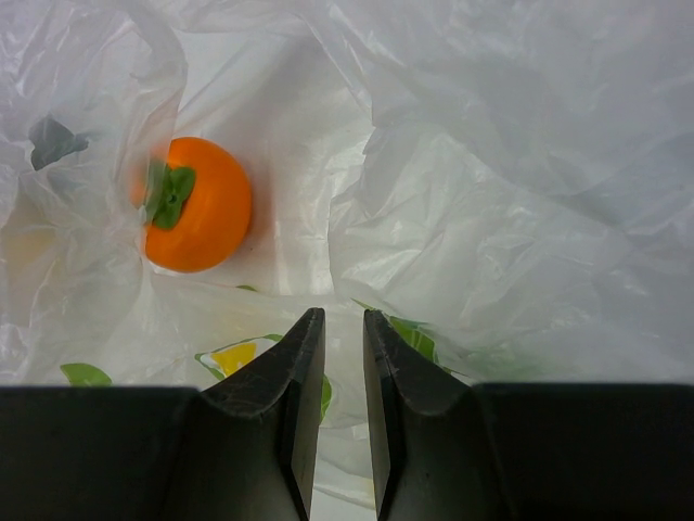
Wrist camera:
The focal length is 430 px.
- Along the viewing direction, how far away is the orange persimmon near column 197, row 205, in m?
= 0.245
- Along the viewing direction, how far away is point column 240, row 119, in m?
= 0.286
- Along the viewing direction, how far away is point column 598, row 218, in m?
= 0.175
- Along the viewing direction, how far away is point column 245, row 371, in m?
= 0.089
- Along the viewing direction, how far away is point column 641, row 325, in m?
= 0.167
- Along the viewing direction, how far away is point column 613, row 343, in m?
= 0.173
